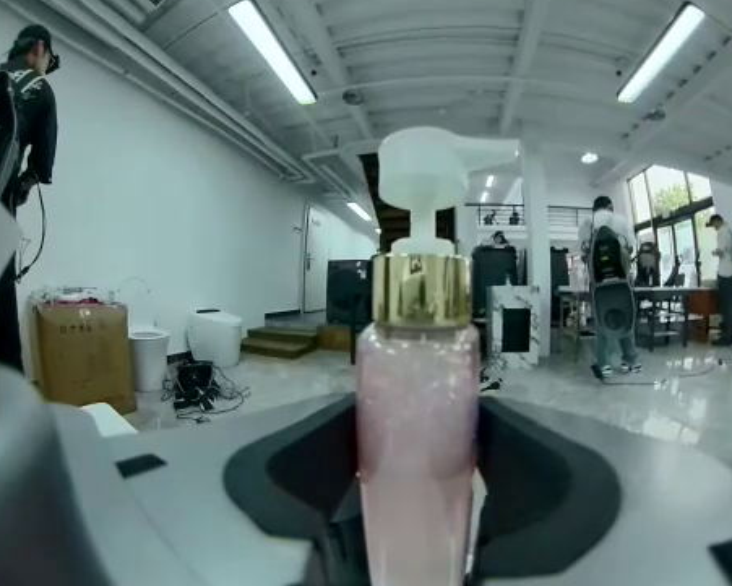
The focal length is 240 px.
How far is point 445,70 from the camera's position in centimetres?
176.7

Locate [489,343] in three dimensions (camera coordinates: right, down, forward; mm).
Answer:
(1265, 551, 2307)

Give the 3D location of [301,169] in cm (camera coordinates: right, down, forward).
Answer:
(-106.3, -186.6, 355.4)

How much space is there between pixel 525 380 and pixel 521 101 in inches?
118.44

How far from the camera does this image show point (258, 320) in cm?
362.5

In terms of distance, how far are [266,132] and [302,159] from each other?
2.318 ft

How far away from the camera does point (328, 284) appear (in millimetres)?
3462

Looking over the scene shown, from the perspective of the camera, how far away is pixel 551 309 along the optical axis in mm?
2423

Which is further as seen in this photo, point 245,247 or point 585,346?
point 245,247

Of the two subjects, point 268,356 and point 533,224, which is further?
point 268,356

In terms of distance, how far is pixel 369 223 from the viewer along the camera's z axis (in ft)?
18.83

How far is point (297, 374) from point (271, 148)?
270.0 centimetres

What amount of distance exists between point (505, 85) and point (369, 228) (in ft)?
14.85

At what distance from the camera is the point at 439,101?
2234 mm

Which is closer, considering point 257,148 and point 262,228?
point 257,148

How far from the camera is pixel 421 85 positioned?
79.94 inches

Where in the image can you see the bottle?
(417, 461)

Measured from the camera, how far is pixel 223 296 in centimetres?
299.3
